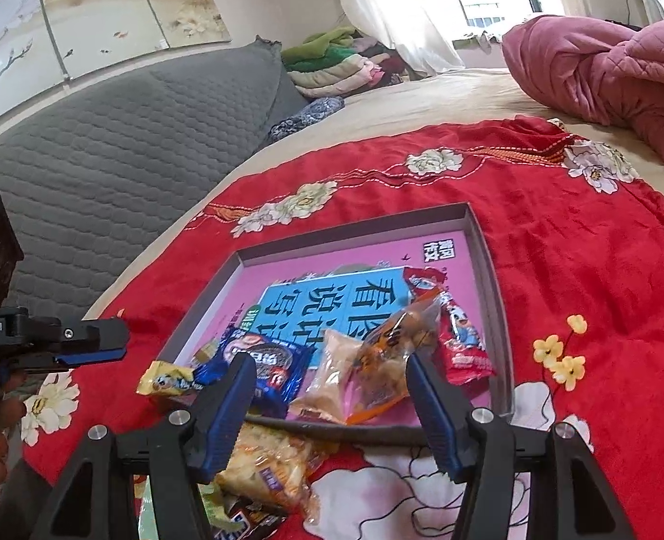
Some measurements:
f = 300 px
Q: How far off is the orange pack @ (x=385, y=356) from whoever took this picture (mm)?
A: Looks like 161 millimetres.
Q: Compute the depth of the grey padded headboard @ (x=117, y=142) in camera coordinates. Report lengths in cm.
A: 66.0 centimetres or so.
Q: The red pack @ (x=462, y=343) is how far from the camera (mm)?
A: The red pack @ (x=462, y=343) sits about 164 millimetres away.
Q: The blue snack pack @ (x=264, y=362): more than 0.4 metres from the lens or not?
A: No
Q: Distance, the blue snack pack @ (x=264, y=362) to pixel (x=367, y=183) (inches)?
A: Just about 13.1 inches.
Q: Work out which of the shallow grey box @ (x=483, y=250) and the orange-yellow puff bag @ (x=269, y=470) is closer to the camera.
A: The orange-yellow puff bag is the nearer one.
